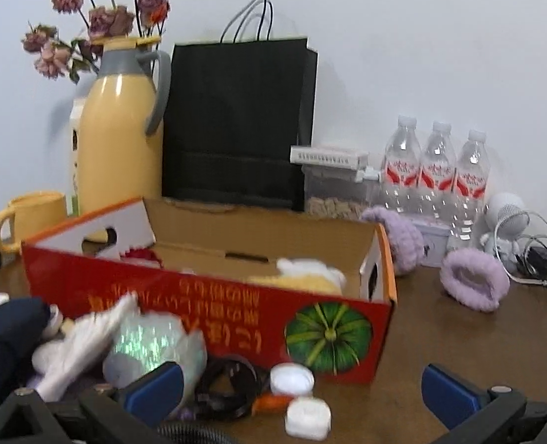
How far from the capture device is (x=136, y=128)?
0.49m

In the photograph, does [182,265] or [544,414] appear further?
[182,265]

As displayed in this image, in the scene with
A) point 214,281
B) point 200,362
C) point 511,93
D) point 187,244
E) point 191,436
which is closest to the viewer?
point 191,436

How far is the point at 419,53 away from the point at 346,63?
0.13 m

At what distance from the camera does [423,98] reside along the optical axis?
0.59 m

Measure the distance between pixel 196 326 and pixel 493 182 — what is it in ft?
1.91

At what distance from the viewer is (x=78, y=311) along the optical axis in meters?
0.28

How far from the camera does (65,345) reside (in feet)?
0.57

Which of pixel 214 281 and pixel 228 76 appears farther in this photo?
pixel 228 76

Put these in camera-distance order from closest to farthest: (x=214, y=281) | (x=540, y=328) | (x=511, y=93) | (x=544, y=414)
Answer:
(x=544, y=414) → (x=214, y=281) → (x=540, y=328) → (x=511, y=93)

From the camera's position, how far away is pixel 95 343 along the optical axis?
0.18m

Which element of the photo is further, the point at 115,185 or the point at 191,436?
the point at 115,185

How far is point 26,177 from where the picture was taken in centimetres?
88.8

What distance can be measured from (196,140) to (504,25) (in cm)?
60.2

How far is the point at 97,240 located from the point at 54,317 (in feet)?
0.49

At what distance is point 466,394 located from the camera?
0.09m

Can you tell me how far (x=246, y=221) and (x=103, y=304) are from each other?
23.0 centimetres

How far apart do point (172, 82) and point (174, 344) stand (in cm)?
53.5

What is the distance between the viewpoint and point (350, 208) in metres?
0.54

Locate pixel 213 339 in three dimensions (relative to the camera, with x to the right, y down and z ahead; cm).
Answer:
(-4.4, 8.4, 25.3)

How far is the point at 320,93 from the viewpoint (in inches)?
25.25

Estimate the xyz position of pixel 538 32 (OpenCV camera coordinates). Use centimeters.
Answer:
(47.9, -38.7, 49.1)

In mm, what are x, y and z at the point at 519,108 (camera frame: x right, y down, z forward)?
(437, -228, 540)
